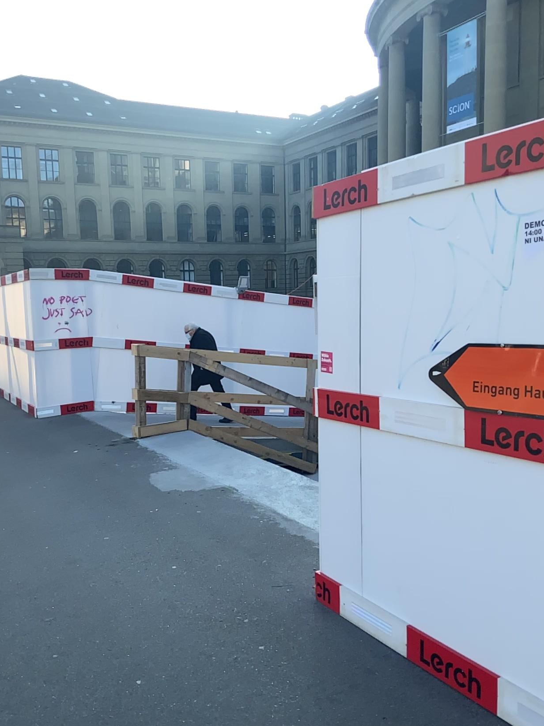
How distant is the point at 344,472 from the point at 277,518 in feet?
5.74

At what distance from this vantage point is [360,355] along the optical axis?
3.22 meters

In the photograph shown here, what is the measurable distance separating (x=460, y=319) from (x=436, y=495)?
72 cm

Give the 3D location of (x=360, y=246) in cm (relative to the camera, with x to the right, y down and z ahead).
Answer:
(40, -52, 315)

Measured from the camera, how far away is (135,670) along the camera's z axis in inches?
116

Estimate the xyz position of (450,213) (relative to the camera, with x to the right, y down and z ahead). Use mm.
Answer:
(672, -563, 2677)

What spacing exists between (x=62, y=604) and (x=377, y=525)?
1696 millimetres

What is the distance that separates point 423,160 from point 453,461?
3.88 ft

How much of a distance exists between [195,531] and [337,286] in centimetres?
218

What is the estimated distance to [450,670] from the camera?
9.05 feet

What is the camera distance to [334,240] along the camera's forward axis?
331 cm

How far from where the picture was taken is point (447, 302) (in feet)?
8.89

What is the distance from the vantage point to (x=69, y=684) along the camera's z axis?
2.86 meters

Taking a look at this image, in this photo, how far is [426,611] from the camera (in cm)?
291

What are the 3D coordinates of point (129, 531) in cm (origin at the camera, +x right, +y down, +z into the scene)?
(-97, 114, 471)

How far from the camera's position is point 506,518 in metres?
2.52

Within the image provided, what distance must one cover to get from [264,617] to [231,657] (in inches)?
15.9

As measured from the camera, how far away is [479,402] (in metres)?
2.54
